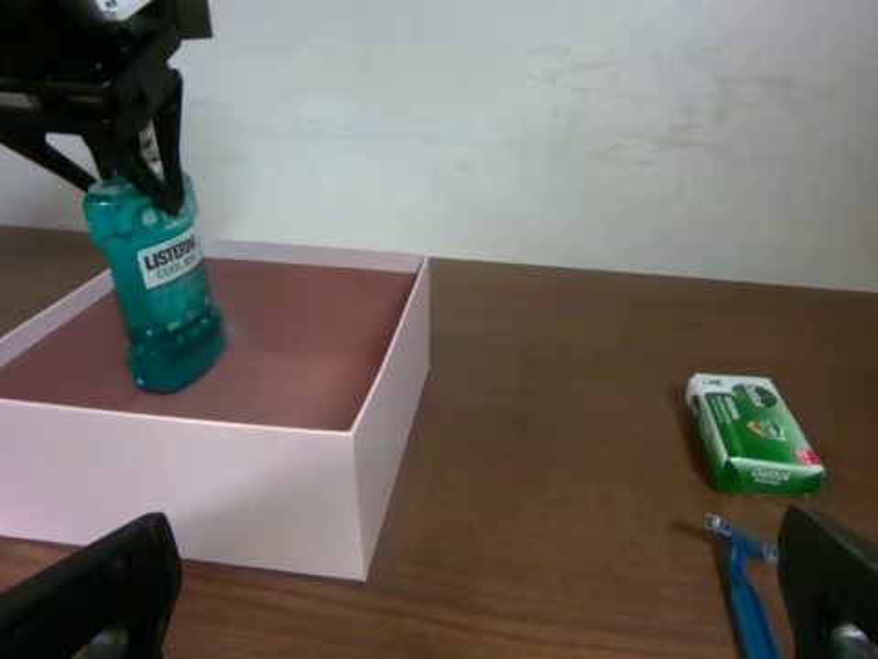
Scanning the picture left to right like English text, which would you reach first, the green packet at 763,456 or the mouthwash bottle at 145,237?
A. the mouthwash bottle
B. the green packet
-> A. the mouthwash bottle
If you listed the objects in the order a Hebrew reader scans a line, which comes last, the mouthwash bottle at 145,237 or the green packet at 763,456?
A. the green packet
B. the mouthwash bottle
-> B. the mouthwash bottle
Reading the photo as a north-up map, which of the green packet at 763,456 or the mouthwash bottle at 145,237 would you reach first when walking in from its northern edge?
A. the green packet
B. the mouthwash bottle
-> B. the mouthwash bottle
